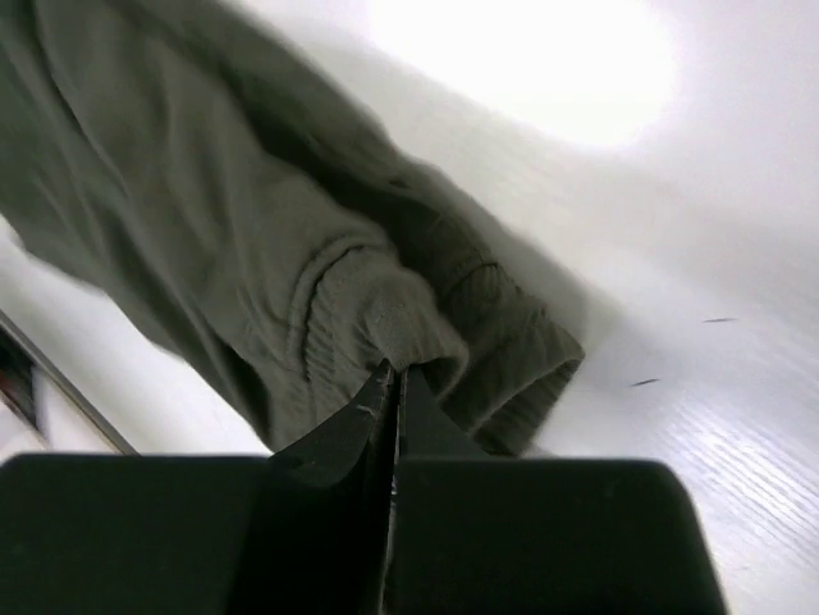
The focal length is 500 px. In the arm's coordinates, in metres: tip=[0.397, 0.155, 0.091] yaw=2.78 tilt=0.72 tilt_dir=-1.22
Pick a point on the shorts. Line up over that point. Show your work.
Shorts: at (385, 322)
Spot straight below the gripper: (486, 304)
Offset right in the picture ≈ -0.011 m
Offset up in the picture ≈ 0.010 m, after correcting for the viewing angle (in raw pixels, the point is below the landing spot)
Picture right, in the arm's axes = (cos(yaw), sin(yaw)) = (cos(2.78), sin(2.78)) = (-0.935, 0.354)
Picture up, in the arm's axes = (-sin(yaw), cos(yaw)) = (-0.354, -0.935)
Move = offset right × picture right + offset up × picture up = -0.011 × (-0.935, 0.354) + 0.010 × (-0.354, -0.935) = (0.007, -0.013) m
Goal = tip + move = (0.397, 0.155) + (0.007, -0.013) = (0.404, 0.142) m
Length of the move = √(0.007² + (-0.013)²) = 0.015 m
Lined up to begin with (within 0.02 m)? 0.015 < 0.02, so yes
